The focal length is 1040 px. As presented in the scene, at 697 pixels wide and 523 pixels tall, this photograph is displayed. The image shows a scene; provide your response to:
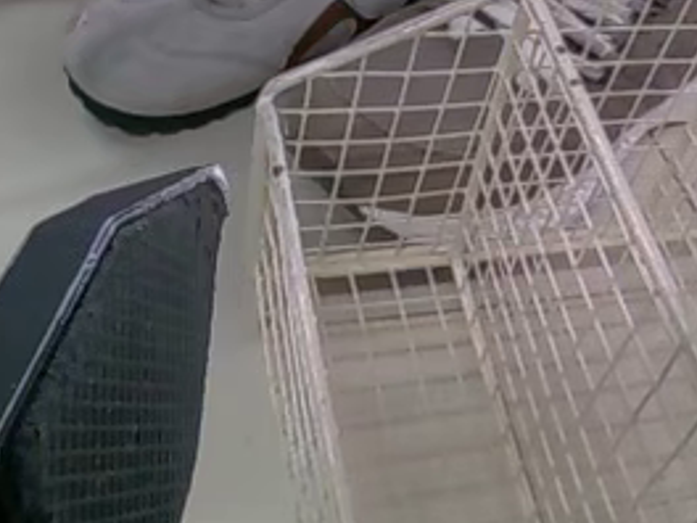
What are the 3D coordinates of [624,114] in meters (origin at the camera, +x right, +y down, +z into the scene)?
(0.086, -0.045, 0.311)

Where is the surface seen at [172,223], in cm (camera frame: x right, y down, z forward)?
(-1.4, -0.3, 9.0)

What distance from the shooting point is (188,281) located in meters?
0.09

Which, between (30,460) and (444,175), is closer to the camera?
(30,460)

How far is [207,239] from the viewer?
100mm

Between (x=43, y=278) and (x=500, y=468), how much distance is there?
0.912 ft

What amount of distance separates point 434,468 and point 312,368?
0.397 ft

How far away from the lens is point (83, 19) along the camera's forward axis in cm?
40.0

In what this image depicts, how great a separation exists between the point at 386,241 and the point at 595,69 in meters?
0.11

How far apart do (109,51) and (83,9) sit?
0.093ft

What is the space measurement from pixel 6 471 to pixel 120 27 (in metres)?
0.35

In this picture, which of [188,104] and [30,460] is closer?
[30,460]

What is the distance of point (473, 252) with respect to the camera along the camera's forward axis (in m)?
0.37

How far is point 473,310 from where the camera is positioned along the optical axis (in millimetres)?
373

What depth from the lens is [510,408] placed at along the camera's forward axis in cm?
35.1

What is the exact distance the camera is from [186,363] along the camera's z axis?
94 millimetres

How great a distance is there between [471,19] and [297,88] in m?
0.05

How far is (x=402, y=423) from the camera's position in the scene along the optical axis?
34.3 centimetres

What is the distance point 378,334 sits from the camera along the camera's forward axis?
1.188 feet

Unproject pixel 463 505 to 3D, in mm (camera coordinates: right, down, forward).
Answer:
(37, 75, 327)

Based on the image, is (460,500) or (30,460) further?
(460,500)
